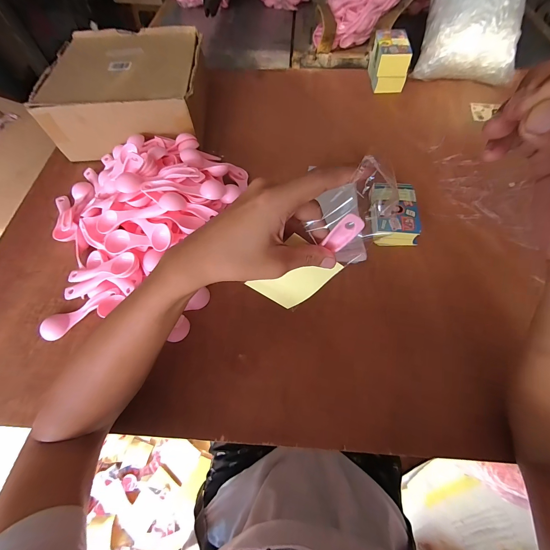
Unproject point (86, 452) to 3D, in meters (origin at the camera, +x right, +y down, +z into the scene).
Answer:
(-0.174, 0.164, 0.244)

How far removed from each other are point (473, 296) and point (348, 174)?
29.2cm

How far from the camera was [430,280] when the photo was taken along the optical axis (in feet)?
1.25

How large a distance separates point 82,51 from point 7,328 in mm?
536

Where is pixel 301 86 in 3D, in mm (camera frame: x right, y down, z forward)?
(63, -455, 637)

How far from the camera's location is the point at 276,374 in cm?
33.3

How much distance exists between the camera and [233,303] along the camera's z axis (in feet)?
1.21

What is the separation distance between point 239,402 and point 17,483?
198mm

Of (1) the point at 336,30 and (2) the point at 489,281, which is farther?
(1) the point at 336,30

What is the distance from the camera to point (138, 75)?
49.6cm

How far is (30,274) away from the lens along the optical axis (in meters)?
0.40

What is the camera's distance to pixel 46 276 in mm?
391

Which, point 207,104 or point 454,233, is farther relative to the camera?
point 207,104

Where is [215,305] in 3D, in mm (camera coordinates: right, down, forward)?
(-83, 42, 369)

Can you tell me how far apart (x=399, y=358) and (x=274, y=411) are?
171mm

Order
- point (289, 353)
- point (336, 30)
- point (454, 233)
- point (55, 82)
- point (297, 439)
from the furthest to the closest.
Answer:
point (336, 30) > point (55, 82) > point (454, 233) > point (289, 353) > point (297, 439)

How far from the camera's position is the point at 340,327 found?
0.36 m

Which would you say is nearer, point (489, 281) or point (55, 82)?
point (489, 281)

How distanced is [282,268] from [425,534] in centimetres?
123.4

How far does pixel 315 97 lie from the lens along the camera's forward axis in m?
0.63

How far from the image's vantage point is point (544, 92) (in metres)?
0.12

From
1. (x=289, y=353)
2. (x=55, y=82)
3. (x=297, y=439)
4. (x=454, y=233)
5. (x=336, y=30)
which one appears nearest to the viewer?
(x=297, y=439)

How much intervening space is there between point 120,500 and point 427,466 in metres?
0.94
